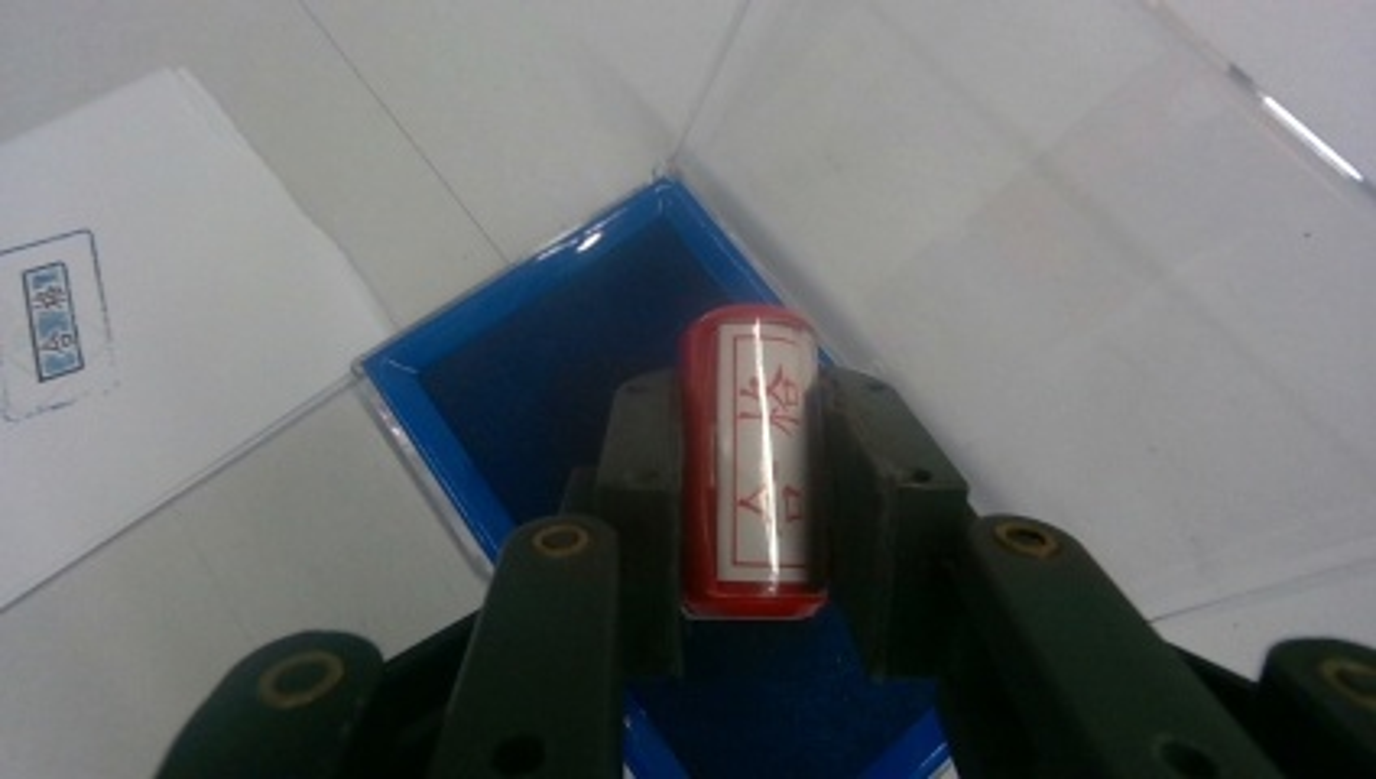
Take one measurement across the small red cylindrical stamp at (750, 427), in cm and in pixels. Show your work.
True span ≈ 4.0 cm
Edges: (748, 306), (754, 617)
Span in the image = √((754 - 748)² + (617 - 306)²) = 311 px
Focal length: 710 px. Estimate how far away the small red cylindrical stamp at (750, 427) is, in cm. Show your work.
Distance from the camera = focal length · true span / span in the image = 710 · 4.0 / 311 = 9.1 cm
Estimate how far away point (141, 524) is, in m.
0.150
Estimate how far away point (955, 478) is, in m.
0.074
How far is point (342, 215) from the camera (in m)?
0.177
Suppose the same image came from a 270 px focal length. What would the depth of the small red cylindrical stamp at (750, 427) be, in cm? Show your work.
Distance from the camera = focal length · true span / span in the image = 270 · 4.0 / 311 = 3.5 cm
